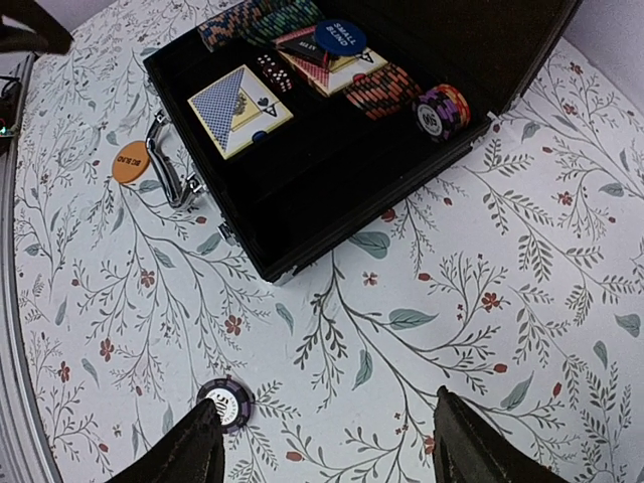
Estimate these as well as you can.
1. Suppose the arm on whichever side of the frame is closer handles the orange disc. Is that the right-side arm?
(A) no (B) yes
(A) no
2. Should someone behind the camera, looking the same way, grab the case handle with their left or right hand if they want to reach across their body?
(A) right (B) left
(A) right
